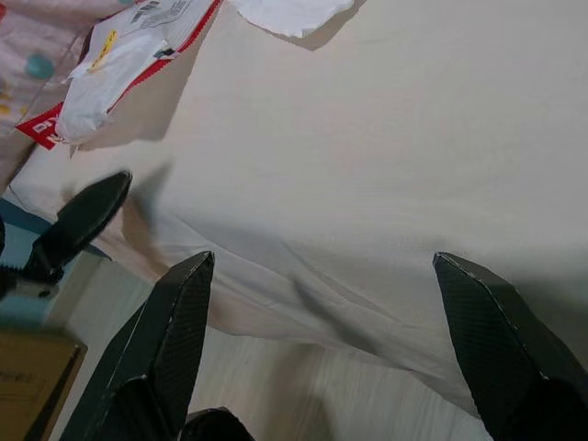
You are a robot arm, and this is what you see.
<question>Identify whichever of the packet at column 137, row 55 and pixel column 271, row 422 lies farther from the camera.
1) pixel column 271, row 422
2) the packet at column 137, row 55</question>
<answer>1</answer>
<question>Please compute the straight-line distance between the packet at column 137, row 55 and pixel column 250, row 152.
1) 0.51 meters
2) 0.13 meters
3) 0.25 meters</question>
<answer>2</answer>
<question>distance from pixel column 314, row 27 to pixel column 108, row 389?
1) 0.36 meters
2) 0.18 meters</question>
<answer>2</answer>
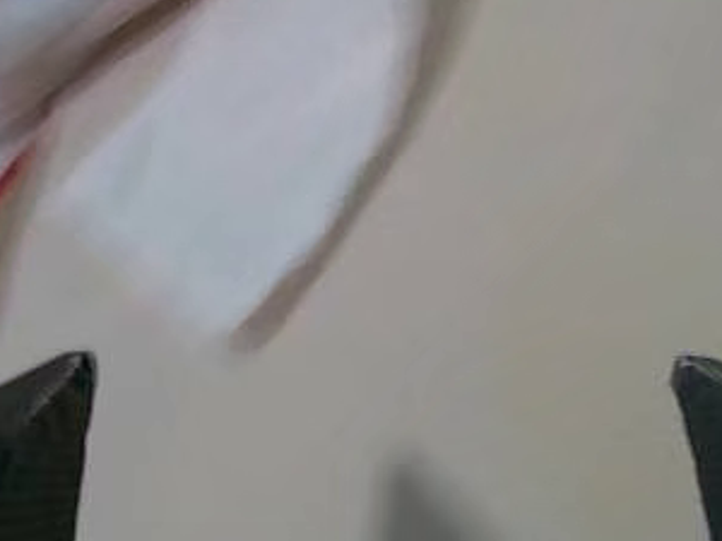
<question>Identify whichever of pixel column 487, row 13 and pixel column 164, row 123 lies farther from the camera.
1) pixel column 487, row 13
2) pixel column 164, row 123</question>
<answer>2</answer>
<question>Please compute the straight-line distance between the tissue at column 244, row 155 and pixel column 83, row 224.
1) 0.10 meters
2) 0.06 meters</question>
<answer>2</answer>
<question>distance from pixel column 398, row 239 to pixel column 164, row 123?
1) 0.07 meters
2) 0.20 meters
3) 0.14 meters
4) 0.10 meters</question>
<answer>4</answer>
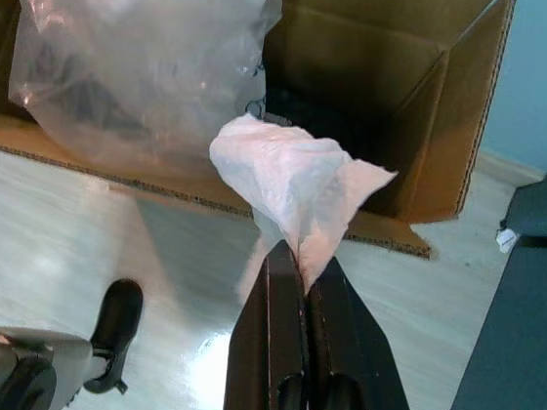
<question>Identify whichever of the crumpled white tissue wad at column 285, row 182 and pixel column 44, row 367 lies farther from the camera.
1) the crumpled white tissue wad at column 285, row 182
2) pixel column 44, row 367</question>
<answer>2</answer>
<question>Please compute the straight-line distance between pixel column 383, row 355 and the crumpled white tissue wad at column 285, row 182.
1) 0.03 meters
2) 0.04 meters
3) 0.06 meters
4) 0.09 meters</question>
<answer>2</answer>
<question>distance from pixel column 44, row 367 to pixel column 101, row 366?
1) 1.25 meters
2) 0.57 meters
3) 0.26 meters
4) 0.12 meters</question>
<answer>3</answer>
